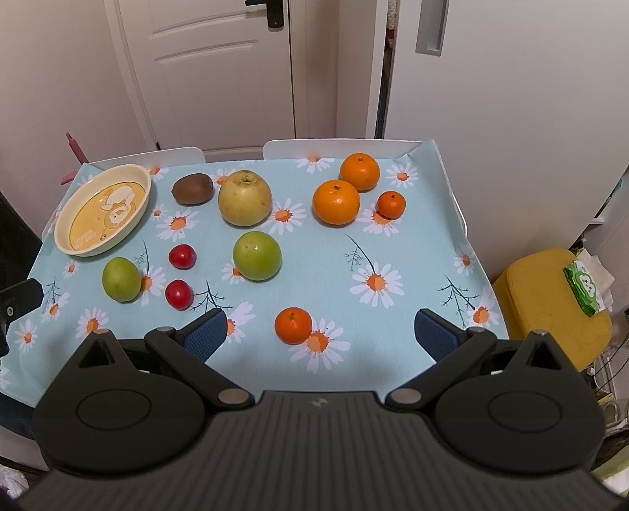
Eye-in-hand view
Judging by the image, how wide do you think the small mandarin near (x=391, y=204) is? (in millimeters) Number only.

38

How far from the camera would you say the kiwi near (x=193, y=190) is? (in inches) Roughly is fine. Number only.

16

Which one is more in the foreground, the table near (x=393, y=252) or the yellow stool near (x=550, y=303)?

table

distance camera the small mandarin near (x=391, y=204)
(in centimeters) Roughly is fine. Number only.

38

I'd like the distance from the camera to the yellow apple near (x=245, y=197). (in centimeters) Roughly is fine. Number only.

35

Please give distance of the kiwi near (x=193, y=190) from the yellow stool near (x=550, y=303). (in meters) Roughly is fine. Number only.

0.92

